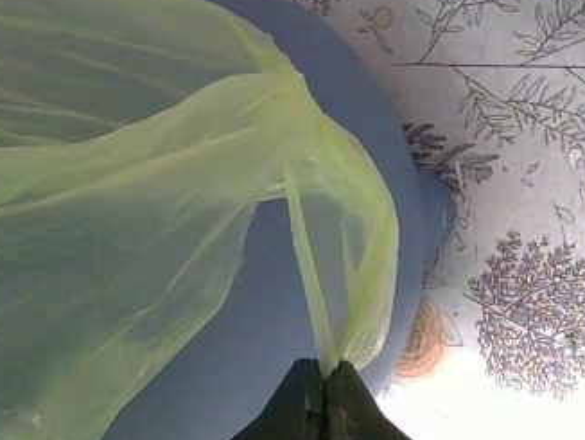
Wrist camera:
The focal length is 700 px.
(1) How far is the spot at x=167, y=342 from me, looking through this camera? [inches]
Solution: 6.3 inches
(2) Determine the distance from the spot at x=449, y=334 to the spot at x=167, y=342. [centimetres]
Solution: 14.7 centimetres
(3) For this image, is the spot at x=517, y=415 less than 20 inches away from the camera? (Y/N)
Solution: Y
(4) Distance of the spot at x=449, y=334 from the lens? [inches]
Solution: 10.8 inches
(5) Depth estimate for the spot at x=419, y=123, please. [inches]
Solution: 10.6 inches
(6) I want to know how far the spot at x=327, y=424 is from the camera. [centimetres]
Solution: 10.3 centimetres
